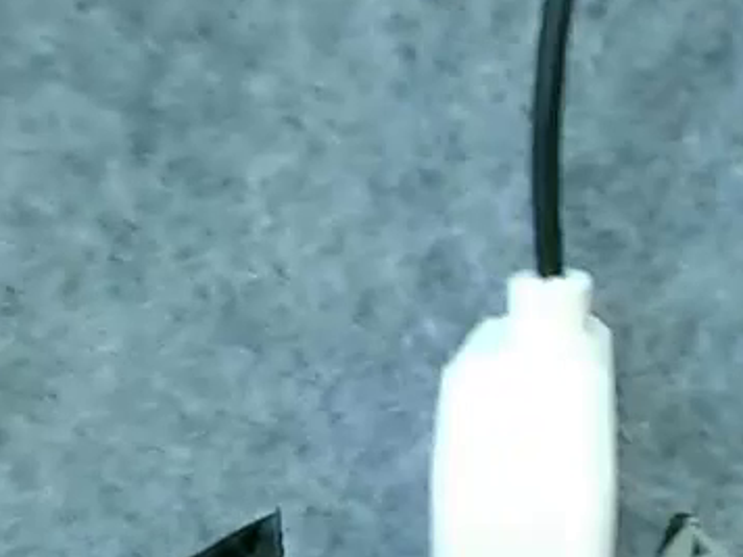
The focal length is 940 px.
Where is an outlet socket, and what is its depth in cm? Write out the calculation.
Position in the image: (520, 524)
Opposite edges: (430, 505), (616, 505)
Apparent span = 616 − 430 = 186 px
Real span ≈ 2.3 cm
Depth = focal length × real span / apparent span = 940 × 2.3 / 186 = 11.6 cm
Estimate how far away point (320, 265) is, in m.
0.134
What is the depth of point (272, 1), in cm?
12.6
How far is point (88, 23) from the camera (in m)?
0.130
